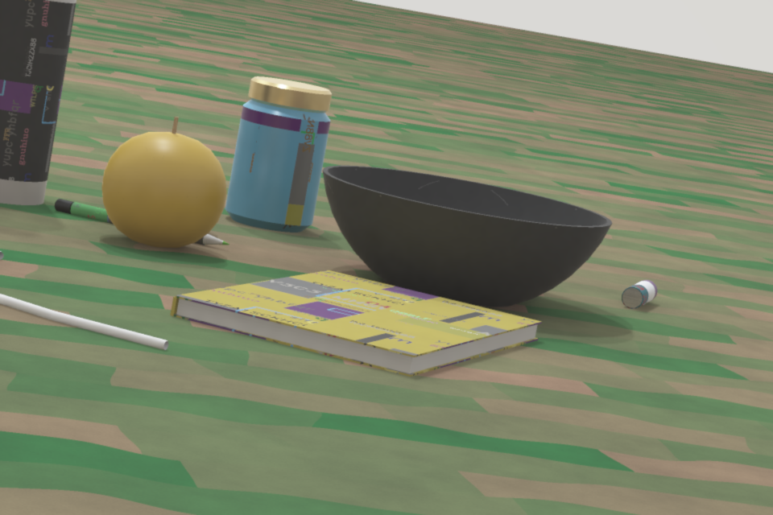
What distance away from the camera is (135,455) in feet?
3.080

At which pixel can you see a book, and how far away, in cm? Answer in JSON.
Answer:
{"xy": [358, 321], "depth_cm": 127.2}

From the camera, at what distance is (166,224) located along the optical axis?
1.442 metres

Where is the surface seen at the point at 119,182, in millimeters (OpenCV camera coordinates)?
(-157, -44, 1444)

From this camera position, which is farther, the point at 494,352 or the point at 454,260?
the point at 454,260

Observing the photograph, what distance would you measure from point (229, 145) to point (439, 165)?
244mm

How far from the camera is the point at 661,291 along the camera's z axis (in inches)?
66.36

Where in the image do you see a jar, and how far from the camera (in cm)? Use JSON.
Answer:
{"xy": [279, 155], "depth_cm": 162.4}

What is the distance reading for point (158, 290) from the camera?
51.93 inches

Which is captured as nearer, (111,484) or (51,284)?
(111,484)

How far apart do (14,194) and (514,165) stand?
95.8 cm

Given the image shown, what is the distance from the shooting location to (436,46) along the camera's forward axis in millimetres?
4509

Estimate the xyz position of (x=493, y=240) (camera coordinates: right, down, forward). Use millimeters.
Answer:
(62, -10, 1419)

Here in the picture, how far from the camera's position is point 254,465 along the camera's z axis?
3.145 feet

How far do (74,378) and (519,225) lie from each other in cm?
42.3

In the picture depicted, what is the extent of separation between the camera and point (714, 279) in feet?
5.924

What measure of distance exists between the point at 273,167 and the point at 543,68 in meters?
2.811

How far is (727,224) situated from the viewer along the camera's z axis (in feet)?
7.312

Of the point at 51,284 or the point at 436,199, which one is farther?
the point at 436,199
